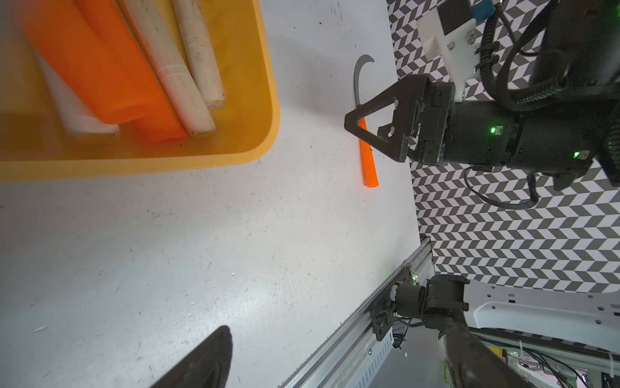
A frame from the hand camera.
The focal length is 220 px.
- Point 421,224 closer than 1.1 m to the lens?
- yes
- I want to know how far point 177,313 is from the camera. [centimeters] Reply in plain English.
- From where the picture was taken, point 177,313 is about 18.7 cm away.
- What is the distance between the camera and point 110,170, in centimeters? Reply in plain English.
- From where the picture was taken, point 110,170 is about 10.8 cm away.
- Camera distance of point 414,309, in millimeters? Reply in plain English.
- Point 414,309 appears at a camera distance of 419 mm.
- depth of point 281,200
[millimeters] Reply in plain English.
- Along the camera's viewing axis, point 281,200 is 280 mm out.
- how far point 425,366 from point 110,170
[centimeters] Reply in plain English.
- Going straight from point 425,366 to point 110,170 covers 72.7 cm.
